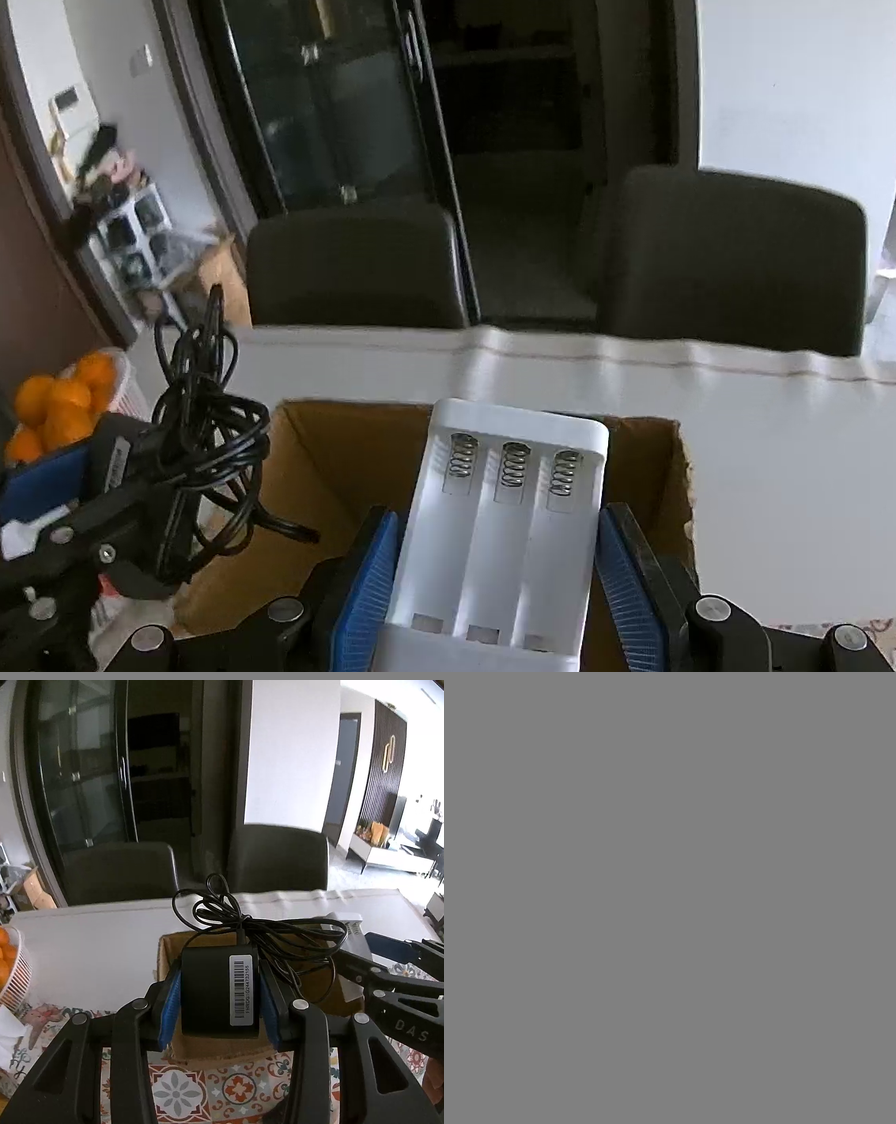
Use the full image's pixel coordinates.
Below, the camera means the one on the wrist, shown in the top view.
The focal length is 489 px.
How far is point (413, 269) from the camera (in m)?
0.580
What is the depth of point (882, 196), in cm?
95.6
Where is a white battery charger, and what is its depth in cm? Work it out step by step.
Position in the image: (499, 543)
Edges: (402, 544), (593, 571)
Size in pixels = √((593 - 402)² + (571 - 544)²) = 193 px
Physical size ≈ 4.6 cm
Depth = focal length · physical size / size in pixels = 489 · 4.6 / 193 = 11.7 cm
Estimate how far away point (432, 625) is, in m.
0.101
